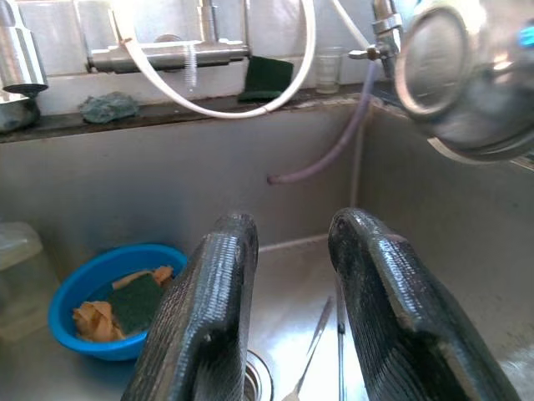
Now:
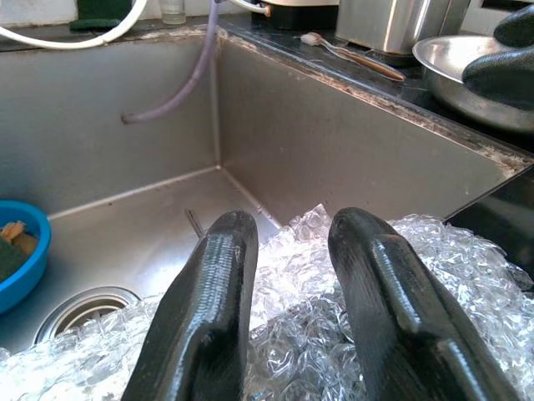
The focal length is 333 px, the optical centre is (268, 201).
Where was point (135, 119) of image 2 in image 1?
[280, 180]
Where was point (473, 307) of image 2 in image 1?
out of view
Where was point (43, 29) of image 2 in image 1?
[216, 101]
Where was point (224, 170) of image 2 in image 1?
hidden
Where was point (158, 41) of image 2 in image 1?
[312, 109]
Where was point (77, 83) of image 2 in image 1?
[236, 146]
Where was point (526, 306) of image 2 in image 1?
out of view
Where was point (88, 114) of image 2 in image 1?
[240, 174]
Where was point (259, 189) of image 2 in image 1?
hidden
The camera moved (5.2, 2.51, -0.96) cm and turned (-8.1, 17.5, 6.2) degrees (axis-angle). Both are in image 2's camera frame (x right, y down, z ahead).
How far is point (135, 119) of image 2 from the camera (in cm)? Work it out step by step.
Same point in image 1: (280, 180)
Lens distortion: small
Corrected for the turn = (280, 180) rotated by (8.1, -17.5, -6.2) degrees = (170, 134)
Parallax in x = 170 - 135 = 35 px
Pixels from centre = 170 - 268 = -98 px
Depth = (focal length * move right - pixels from centre * move ahead) / parallax = (333 * 5.2 - (-98) * (-0.96)) / 35 = (1731.6 - 94.08) / 35 = 1637.52 / 35 = 46.8 cm
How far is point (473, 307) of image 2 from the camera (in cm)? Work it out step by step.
Same point in image 1: out of view, so can't triangulate
Estimated depth ≈ 10.5 cm
